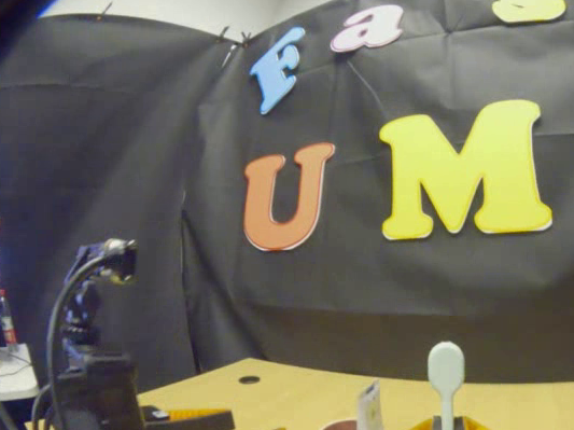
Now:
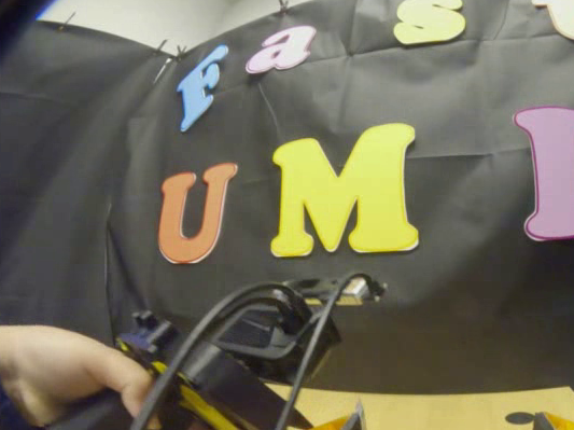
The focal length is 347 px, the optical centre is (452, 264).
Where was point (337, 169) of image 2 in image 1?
[457, 146]
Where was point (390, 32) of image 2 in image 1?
[489, 10]
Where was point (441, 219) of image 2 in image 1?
[572, 198]
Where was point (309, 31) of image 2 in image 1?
[396, 10]
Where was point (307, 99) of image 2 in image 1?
[410, 76]
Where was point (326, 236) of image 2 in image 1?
[448, 216]
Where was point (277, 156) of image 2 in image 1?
[384, 134]
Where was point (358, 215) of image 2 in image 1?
[484, 193]
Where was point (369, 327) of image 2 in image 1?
[499, 311]
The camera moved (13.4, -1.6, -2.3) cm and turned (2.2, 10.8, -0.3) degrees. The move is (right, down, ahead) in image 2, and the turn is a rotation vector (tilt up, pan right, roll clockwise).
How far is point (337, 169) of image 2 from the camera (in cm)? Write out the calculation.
In image 1: (457, 146)
Lens distortion: too large to triangulate
Depth by eye ≈ 71.4 cm
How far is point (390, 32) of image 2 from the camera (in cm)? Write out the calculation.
In image 1: (489, 10)
Lens distortion: too large to triangulate
Depth by eye ≈ 72.5 cm
